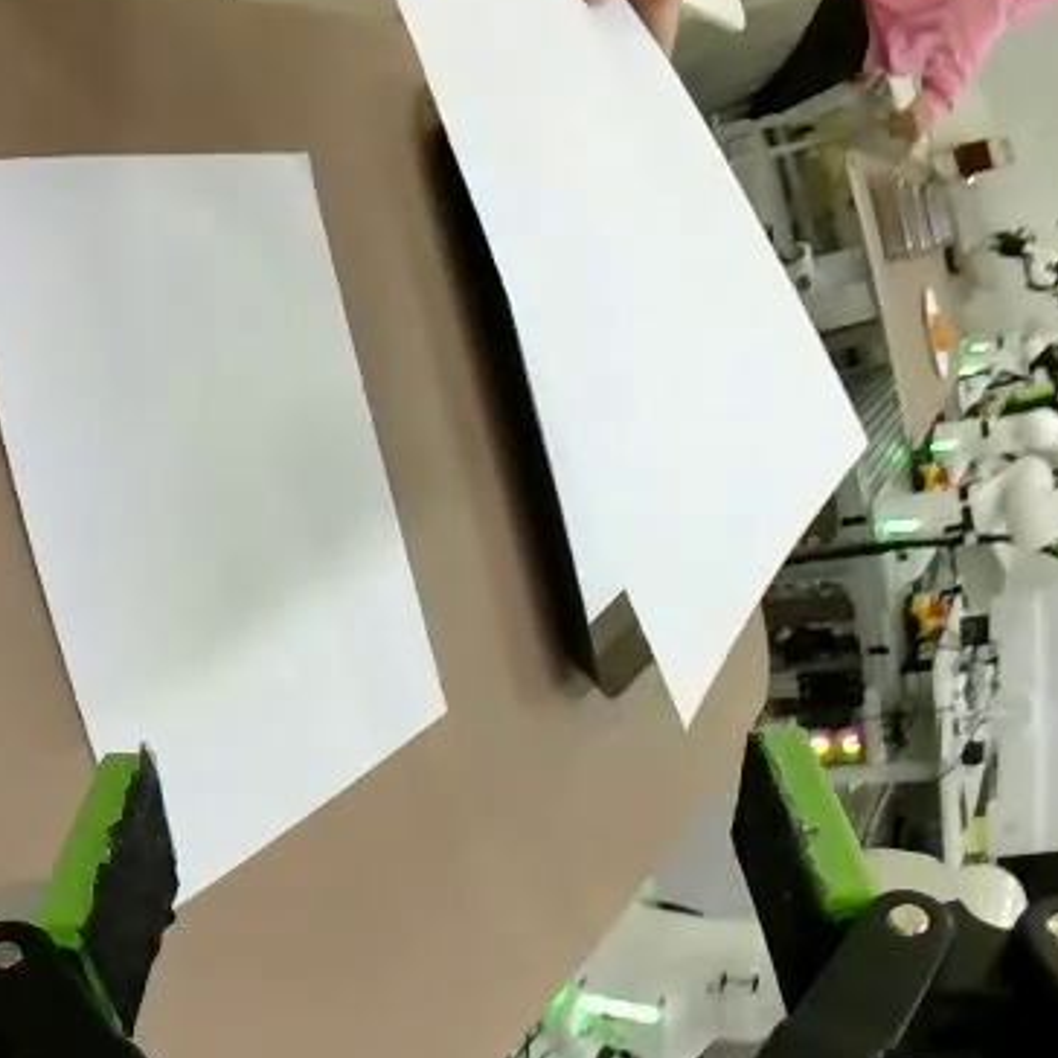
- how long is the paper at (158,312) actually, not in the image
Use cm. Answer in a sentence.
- My estimate is 29.5cm.
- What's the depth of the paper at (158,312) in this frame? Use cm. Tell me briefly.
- Roughly 42.7cm from the viewpoint.
